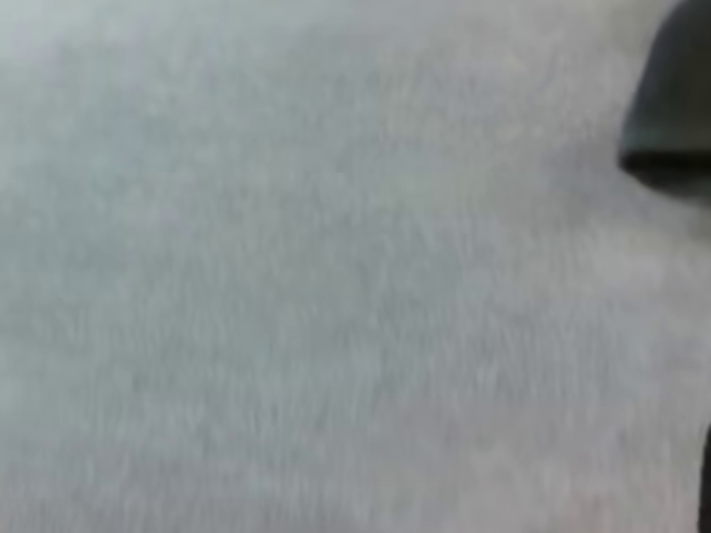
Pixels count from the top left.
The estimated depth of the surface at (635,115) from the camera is 494 mm.
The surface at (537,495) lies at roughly 460 mm from the camera.
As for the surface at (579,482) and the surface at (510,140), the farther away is the surface at (510,140).
